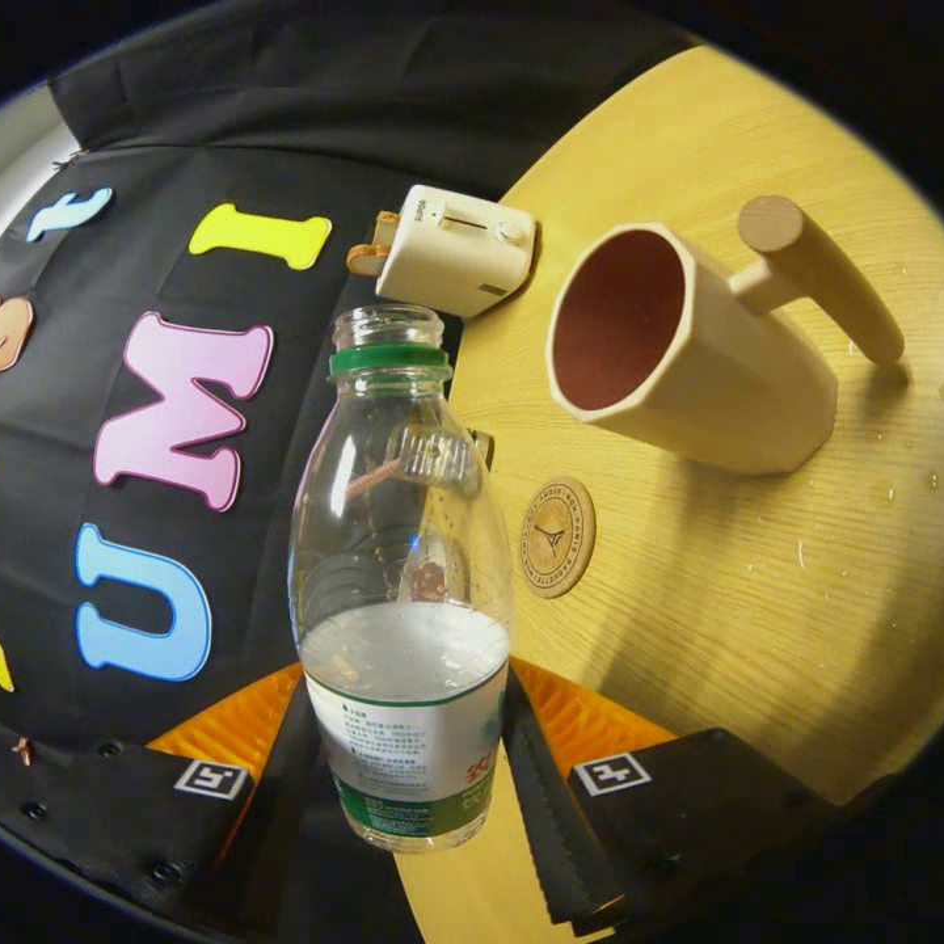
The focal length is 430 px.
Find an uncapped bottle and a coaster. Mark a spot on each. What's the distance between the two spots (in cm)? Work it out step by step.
Uncapped bottle: pixel (404, 590), depth ≈ 9.3 cm
Coaster: pixel (557, 536), depth ≈ 31.5 cm
Offset across the image ≈ 11.2 cm
Depth offset = 31.5 - 9.3 = 22.2 cm
Total distance = √(offset across the image² + depth offset²) = √(11.2² + 22.2²) = 24.9 cm
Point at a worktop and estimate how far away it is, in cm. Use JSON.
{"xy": [745, 590], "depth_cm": 15.2}
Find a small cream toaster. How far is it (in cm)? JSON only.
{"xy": [454, 249], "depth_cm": 38.4}
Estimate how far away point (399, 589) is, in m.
0.093
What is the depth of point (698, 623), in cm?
17.4
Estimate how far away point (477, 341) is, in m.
0.632
